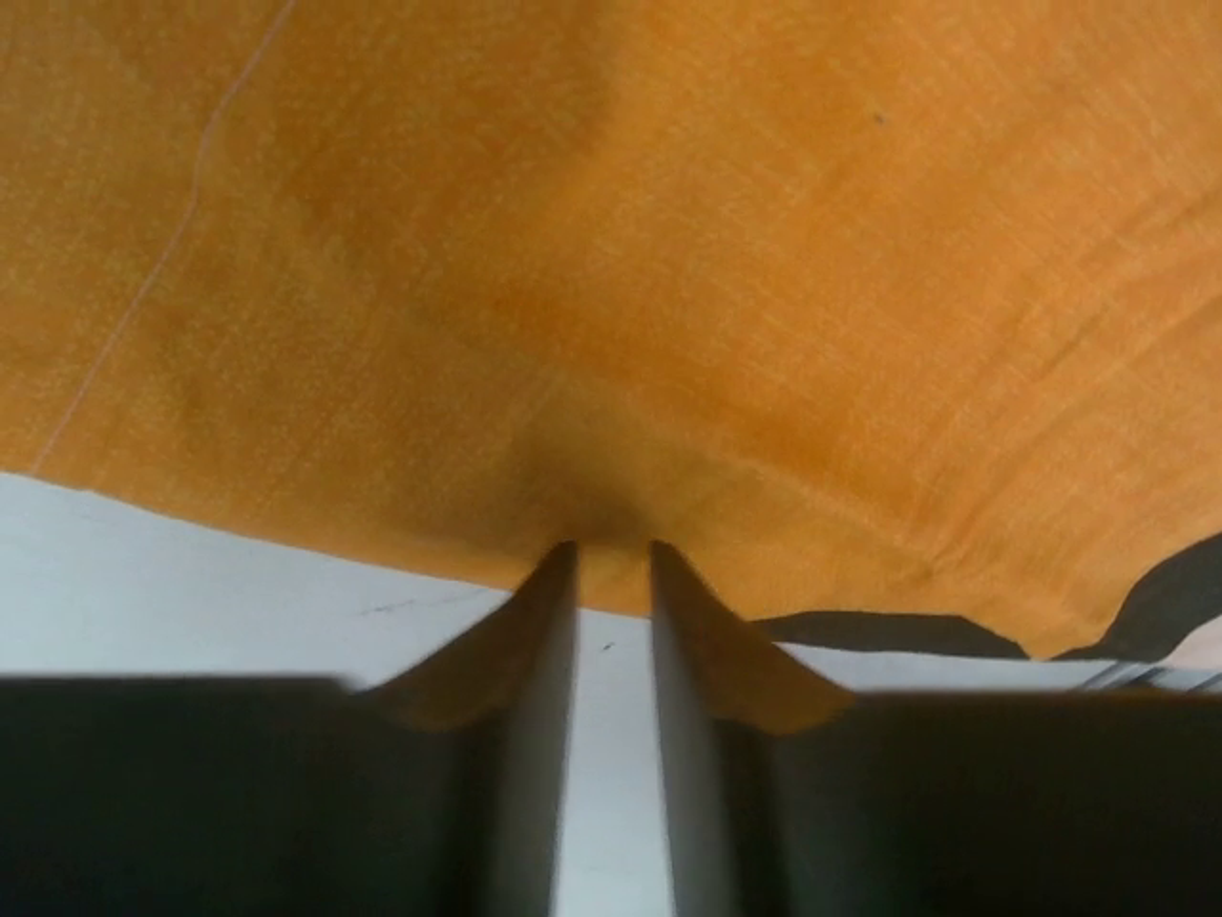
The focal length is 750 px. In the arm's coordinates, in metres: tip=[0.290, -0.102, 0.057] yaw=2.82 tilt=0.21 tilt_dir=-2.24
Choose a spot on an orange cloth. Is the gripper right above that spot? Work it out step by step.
Orange cloth: pixel (669, 251)
Spot straight below the gripper: (602, 518)
Gap right in the picture ≈ 0.011 m
Gap up in the picture ≈ 0.061 m
Picture right, in the arm's axes = (cos(yaw), sin(yaw)) = (cos(2.82), sin(2.82)) = (-0.949, 0.316)
Picture up, in the arm's axes = (-sin(yaw), cos(yaw)) = (-0.316, -0.949)
Move = gap right × picture right + gap up × picture up = 0.011 × (-0.949, 0.316) + 0.061 × (-0.316, -0.949) = (-0.030, -0.054) m
Goal = tip + move = (0.290, -0.102) + (-0.030, -0.054) = (0.260, -0.156) m
Length of the move = √((-0.030)² + (-0.054)²) = 0.062 m
Lined up (within 0.02 m)? 0.062 ≥ 0.02, so no
